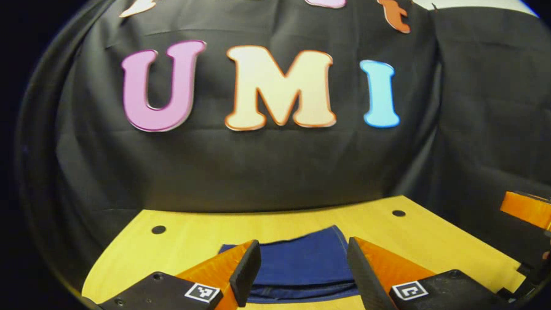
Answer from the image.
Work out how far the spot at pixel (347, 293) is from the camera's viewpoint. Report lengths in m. 0.272
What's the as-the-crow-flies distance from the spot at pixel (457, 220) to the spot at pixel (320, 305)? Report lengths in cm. 77.0
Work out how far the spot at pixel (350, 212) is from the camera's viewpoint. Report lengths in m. 0.614
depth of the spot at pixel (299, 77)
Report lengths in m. 0.530
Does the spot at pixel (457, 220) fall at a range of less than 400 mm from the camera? No.
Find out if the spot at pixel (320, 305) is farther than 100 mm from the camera Yes.
